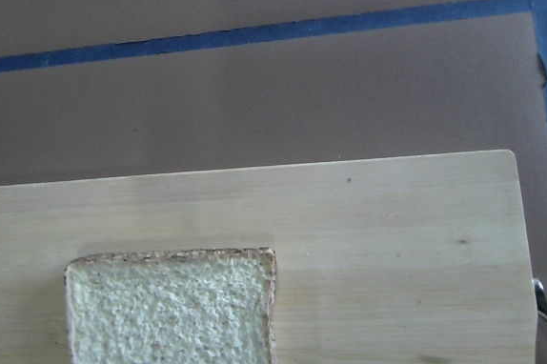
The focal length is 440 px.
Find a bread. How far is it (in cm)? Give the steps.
Location: (228, 288)
Edges: (67, 305), (271, 305)
Apparent size = 271 − 67 = 204 px
Actual size ≈ 10.6 cm
Distance from the camera = focal length × actual size / apparent size = 440 × 10.6 / 204 = 22.9 cm
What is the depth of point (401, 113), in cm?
24.3
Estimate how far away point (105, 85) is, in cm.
27.2
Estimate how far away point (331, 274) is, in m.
0.23
